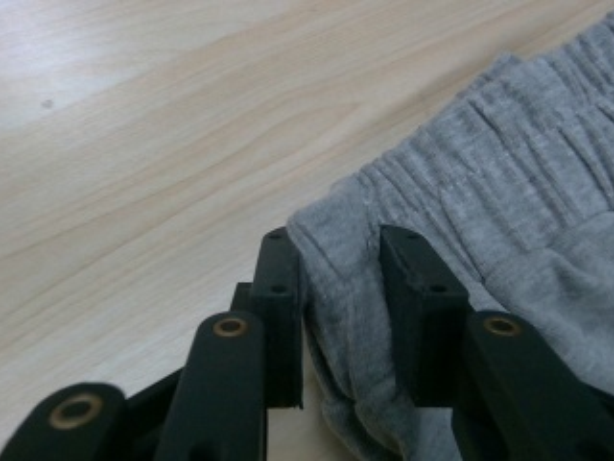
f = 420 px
<question>So how far away from us is the point at (568,37) in this picture?
A: 176 mm
B: 347 mm</question>
<answer>A: 176 mm</answer>
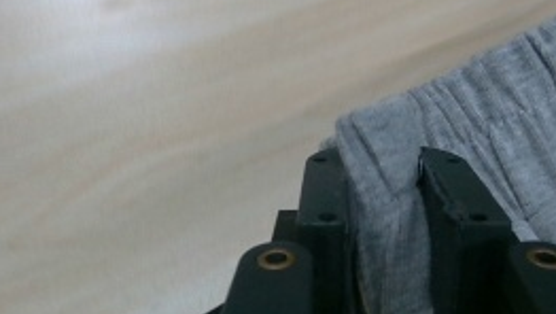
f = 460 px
<question>So how far away from us is the point at (134,62) in this picture?
A: 295 mm
B: 185 mm
C: 117 mm</question>
<answer>B: 185 mm</answer>
